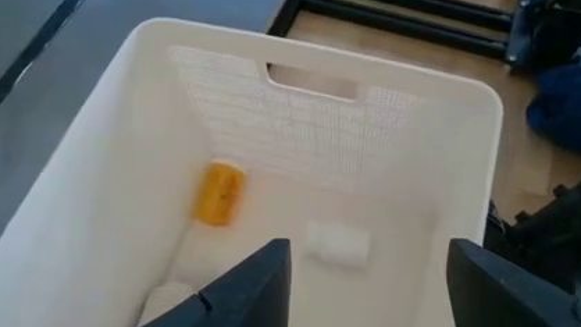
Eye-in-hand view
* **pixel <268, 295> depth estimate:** 82 mm
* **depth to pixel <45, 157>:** 1594 mm
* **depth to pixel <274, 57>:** 371 mm
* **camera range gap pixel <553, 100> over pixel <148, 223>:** 88 mm
